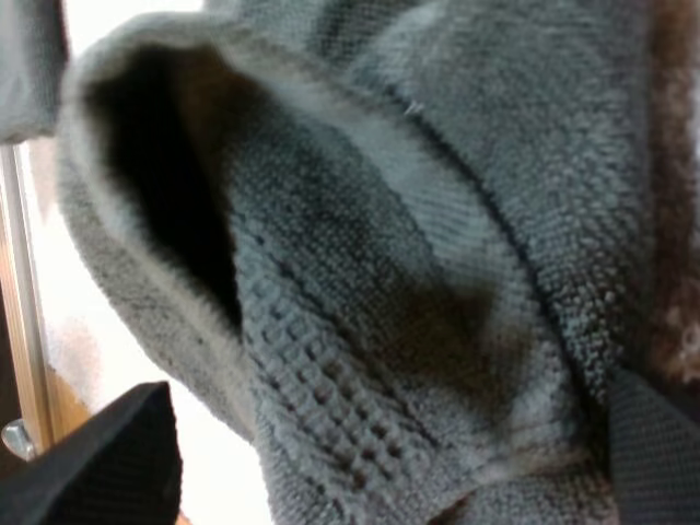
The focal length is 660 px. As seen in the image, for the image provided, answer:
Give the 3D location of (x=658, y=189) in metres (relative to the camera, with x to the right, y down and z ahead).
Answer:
(0.052, -0.014, 0.116)

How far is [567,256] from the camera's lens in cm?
11.5

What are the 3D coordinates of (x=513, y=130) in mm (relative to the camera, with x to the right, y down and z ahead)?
(29, -26, 123)

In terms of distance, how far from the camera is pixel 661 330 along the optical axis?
4.68 inches

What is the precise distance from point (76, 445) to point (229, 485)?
0.743ft

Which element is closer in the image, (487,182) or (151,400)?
(151,400)

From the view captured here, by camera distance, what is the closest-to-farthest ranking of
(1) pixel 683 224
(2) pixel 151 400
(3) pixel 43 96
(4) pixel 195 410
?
1. (2) pixel 151 400
2. (1) pixel 683 224
3. (4) pixel 195 410
4. (3) pixel 43 96

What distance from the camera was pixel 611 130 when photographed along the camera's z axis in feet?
0.373

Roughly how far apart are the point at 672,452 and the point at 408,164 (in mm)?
70

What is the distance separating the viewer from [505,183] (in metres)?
0.124

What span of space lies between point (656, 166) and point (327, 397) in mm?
69

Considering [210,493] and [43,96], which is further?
[43,96]

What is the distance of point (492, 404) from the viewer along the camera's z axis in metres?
0.122

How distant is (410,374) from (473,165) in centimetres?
4.2

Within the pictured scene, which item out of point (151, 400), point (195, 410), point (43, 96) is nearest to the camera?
point (151, 400)

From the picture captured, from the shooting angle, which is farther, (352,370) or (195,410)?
(195,410)

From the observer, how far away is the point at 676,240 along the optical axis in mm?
114

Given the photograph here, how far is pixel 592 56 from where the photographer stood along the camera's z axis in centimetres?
11.4

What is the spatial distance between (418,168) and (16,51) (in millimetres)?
345

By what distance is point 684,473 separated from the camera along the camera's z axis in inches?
3.30

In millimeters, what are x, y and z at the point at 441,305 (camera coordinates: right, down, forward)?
(15, 6, 124)

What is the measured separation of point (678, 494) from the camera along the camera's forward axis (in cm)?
8.5
